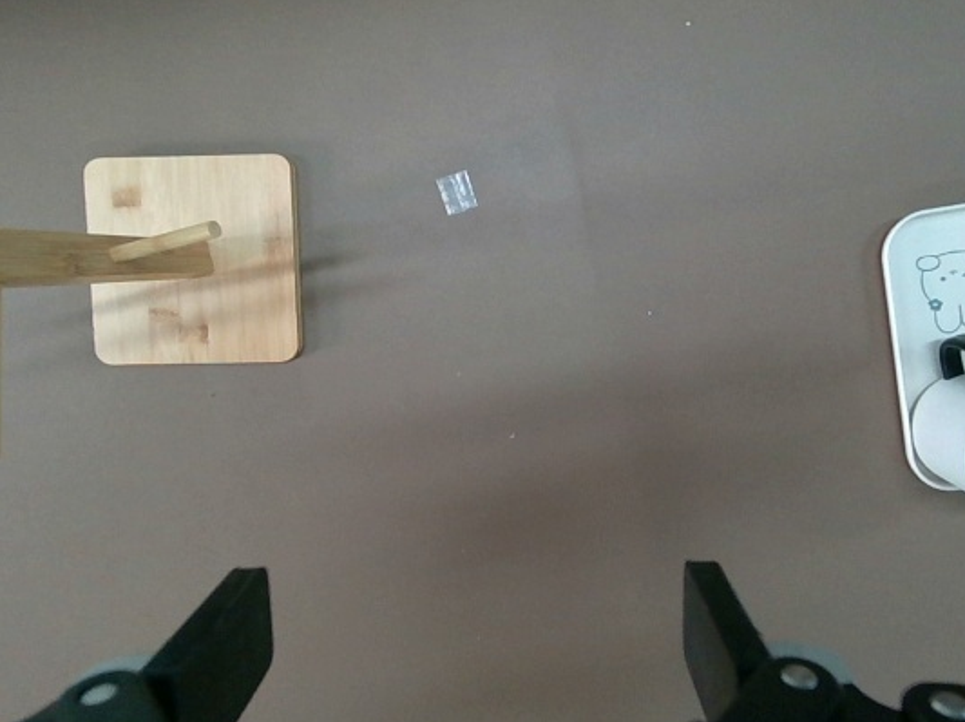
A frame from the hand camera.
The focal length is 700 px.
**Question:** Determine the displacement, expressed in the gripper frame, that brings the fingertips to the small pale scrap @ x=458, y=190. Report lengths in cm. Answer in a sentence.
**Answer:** I'd say 4 centimeters to the left, 12 centimeters up and 38 centimeters forward.

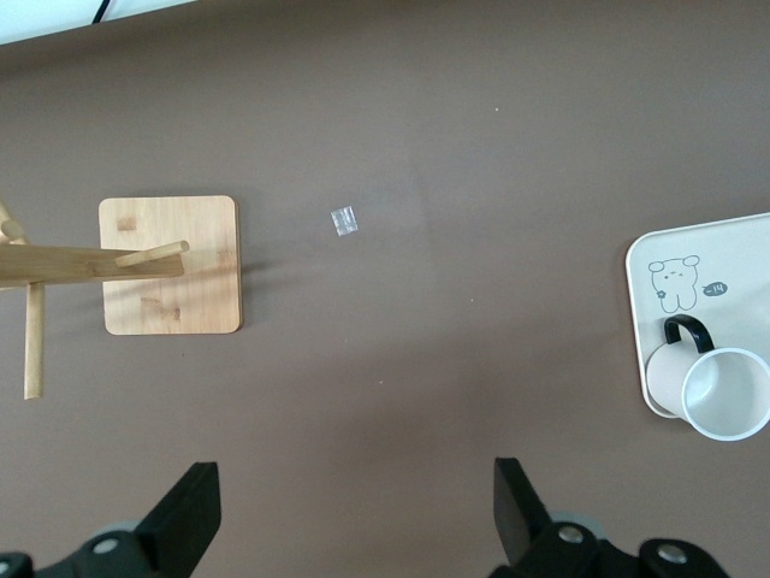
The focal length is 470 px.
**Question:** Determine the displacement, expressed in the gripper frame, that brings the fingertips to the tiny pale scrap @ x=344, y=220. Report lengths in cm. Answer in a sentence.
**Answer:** I'd say 4 centimeters to the left, 11 centimeters up and 39 centimeters forward.

